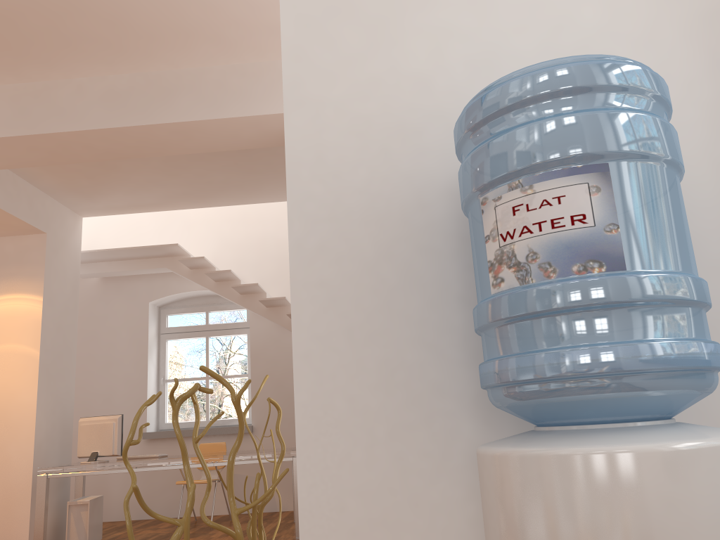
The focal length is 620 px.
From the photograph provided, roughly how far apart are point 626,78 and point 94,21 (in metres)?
3.64

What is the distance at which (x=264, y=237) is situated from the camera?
814 cm

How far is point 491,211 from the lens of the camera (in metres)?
1.02

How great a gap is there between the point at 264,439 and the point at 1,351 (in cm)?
303

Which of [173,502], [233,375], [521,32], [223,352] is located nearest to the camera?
[521,32]

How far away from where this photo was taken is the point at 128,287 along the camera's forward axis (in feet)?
26.5

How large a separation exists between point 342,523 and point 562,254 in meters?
0.70

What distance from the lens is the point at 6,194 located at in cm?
563

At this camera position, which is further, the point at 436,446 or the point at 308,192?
the point at 308,192

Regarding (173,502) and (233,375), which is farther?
(233,375)

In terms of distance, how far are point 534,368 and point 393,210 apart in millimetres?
583

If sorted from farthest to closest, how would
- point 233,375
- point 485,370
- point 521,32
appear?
point 233,375, point 521,32, point 485,370

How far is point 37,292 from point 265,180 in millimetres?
2482

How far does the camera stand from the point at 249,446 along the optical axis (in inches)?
296

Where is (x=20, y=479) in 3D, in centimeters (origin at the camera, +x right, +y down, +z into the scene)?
(-310, 191, 570)

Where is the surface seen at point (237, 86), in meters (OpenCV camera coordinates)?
(-0.83, -1.25, 4.24)

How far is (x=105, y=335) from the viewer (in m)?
7.95

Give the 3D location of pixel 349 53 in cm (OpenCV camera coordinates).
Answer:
(-2, -52, 149)

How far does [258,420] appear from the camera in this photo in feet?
24.9

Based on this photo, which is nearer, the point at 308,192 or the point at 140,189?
the point at 308,192

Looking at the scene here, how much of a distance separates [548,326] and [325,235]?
612 millimetres

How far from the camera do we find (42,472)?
5311 millimetres

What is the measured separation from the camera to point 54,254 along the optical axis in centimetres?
637
